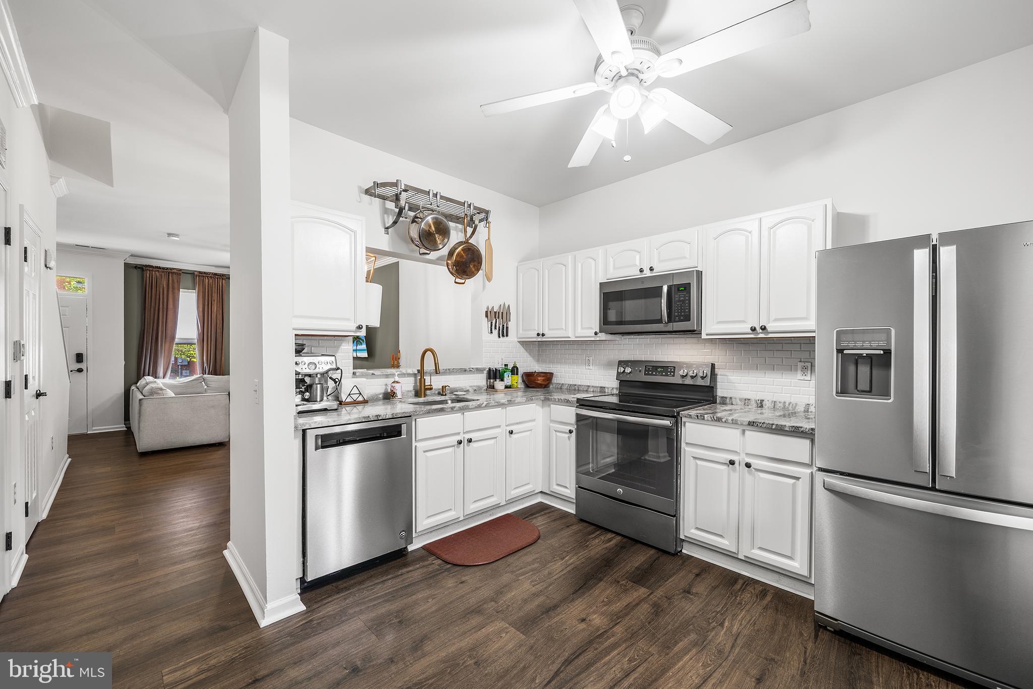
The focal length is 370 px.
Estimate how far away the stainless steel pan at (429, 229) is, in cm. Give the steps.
Endpoints: (426, 210), (426, 254)
Physical size ≈ 32.3 cm
Size in the image = 254 - 210 = 44 px
Distance = focal length × physical size / size in the image = 370 × 32.3 / 44 = 271.6 cm
